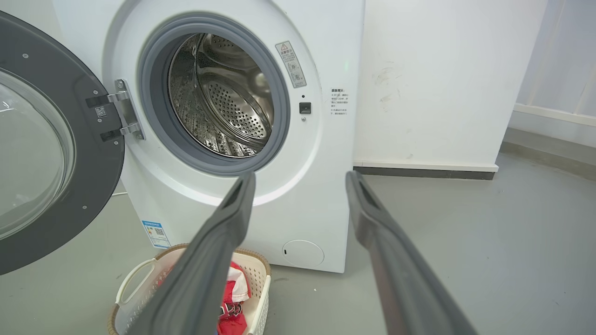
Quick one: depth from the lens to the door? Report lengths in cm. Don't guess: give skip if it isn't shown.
about 40.5 centimeters
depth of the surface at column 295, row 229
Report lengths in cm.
about 57.5 centimeters
